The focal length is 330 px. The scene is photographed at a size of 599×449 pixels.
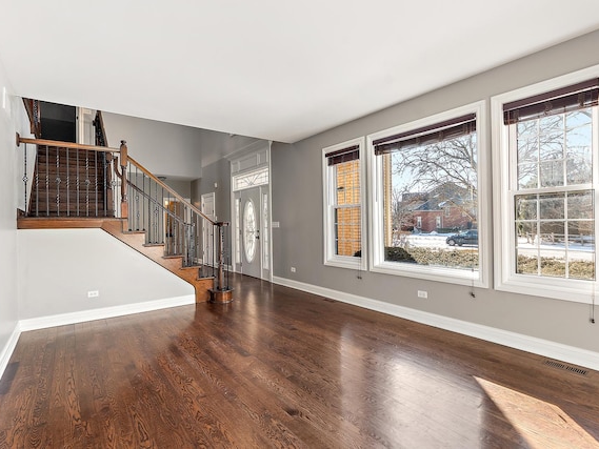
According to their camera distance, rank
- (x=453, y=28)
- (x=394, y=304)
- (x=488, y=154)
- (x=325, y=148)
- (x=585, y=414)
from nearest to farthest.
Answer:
(x=585, y=414)
(x=453, y=28)
(x=488, y=154)
(x=394, y=304)
(x=325, y=148)

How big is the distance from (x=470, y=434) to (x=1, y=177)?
4.01 meters

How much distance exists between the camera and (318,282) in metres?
5.58

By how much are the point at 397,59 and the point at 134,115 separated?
340 cm

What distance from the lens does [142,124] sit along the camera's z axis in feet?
27.6

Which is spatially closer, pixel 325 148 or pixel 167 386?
pixel 167 386

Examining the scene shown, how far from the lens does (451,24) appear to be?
2.57 metres

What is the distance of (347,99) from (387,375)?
3.05m

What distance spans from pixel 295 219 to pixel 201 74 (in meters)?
3.28

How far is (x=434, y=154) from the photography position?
4.01 metres

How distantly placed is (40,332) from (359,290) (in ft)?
13.2

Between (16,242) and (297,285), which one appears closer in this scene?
(16,242)

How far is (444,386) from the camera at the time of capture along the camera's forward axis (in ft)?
8.03

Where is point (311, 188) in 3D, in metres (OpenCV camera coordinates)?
(0.19, -0.61, 5.70)

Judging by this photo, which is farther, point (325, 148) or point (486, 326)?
point (325, 148)

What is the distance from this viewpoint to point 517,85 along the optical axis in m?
3.19

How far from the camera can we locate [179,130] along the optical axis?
9.05 m

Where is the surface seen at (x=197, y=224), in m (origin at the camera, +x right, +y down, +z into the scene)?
(-2.78, 0.00, 8.93)

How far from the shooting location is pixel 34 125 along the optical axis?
5.04 metres

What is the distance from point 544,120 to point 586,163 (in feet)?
1.79

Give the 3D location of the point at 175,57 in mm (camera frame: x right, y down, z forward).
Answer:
(-1110, -1493, 2932)

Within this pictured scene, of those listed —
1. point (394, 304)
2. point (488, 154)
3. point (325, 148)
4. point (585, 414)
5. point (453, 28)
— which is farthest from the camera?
point (325, 148)

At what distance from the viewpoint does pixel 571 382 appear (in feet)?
8.29
